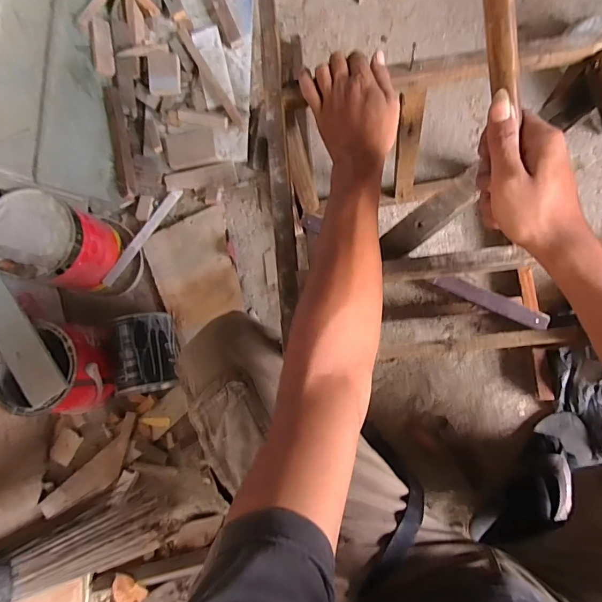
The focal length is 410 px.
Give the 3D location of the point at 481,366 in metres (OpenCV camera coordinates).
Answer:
(0.330, 0.119, 0.709)

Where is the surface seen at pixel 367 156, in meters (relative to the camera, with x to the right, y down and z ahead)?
(0.070, -0.146, 0.412)

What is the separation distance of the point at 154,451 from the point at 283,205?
1.866 ft

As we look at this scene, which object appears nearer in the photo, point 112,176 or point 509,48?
point 509,48

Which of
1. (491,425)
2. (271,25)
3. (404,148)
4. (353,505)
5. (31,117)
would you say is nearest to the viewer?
(353,505)

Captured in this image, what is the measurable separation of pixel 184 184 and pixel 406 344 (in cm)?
53.5

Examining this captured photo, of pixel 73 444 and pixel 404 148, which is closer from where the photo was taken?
pixel 404 148

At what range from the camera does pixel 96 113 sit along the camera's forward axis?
0.830 m

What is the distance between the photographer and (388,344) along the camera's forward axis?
2.441ft

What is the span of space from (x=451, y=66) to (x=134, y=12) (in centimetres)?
73.3

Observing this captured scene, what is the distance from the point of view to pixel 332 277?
0.349m

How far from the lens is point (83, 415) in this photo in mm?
803

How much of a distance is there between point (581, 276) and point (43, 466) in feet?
3.043

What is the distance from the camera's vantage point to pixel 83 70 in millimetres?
825

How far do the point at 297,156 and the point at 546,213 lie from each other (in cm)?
35.6

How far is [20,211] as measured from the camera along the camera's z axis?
0.716 metres

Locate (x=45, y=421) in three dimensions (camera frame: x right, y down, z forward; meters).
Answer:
(-0.475, 0.229, 0.814)

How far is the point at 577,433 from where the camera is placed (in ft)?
2.123

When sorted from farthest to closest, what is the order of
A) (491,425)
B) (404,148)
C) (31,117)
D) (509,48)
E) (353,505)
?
(31,117)
(491,425)
(404,148)
(353,505)
(509,48)

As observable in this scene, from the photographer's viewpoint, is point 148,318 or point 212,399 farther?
point 148,318

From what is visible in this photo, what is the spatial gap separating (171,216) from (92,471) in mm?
499

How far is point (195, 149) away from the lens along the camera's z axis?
843 millimetres

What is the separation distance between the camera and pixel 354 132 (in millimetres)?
430
